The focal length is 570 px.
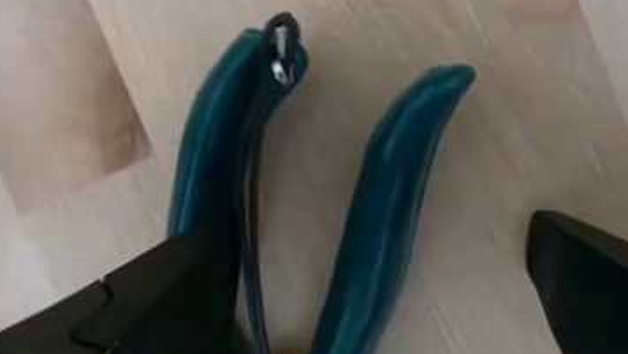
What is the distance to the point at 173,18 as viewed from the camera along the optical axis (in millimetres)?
99

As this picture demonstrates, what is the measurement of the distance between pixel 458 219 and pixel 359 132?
0.070ft

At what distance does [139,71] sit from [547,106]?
7.0 cm

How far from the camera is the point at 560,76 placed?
0.083 m

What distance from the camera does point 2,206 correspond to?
0.122 meters

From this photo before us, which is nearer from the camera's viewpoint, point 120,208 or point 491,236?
point 491,236

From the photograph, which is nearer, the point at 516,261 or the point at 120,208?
the point at 516,261

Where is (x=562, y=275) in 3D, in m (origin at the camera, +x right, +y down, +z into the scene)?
(0.039, 0.016, 0.090)

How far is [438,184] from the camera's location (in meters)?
0.093

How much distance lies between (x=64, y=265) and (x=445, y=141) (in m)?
0.082

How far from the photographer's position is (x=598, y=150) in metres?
0.084

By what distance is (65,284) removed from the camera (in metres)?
0.121

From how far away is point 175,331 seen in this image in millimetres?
76

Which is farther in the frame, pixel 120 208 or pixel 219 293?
pixel 120 208

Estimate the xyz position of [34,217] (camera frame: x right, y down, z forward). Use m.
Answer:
(-0.058, 0.008, 0.120)

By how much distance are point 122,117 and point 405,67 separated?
54 mm

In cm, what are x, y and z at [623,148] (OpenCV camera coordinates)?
(4.6, -0.4, 8.3)

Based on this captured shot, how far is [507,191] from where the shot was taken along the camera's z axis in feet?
0.293

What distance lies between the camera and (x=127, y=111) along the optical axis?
0.107m

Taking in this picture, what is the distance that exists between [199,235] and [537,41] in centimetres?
6.0

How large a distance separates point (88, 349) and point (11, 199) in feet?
0.244
